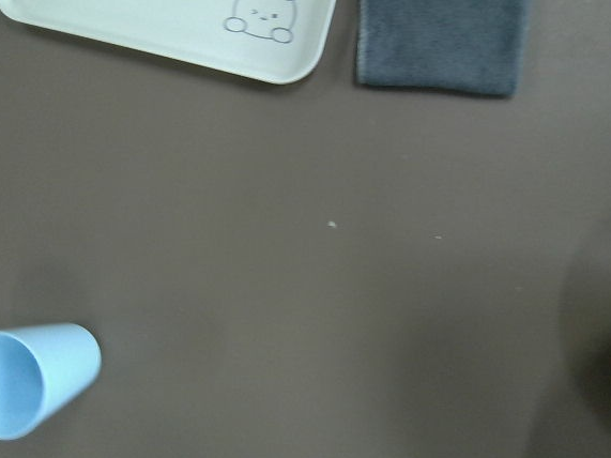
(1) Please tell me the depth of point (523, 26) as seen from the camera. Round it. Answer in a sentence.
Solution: The range from the camera to point (523, 26) is 36 centimeters.
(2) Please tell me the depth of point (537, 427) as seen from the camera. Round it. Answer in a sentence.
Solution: The range from the camera to point (537, 427) is 37 centimeters.
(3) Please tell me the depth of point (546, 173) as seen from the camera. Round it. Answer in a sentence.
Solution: The range from the camera to point (546, 173) is 36 centimeters.
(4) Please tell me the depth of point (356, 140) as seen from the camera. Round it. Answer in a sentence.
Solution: The range from the camera to point (356, 140) is 39 centimeters.
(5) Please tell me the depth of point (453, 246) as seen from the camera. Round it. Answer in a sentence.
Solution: The range from the camera to point (453, 246) is 38 centimeters.
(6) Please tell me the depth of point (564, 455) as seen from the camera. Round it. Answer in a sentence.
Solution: The range from the camera to point (564, 455) is 36 centimeters.
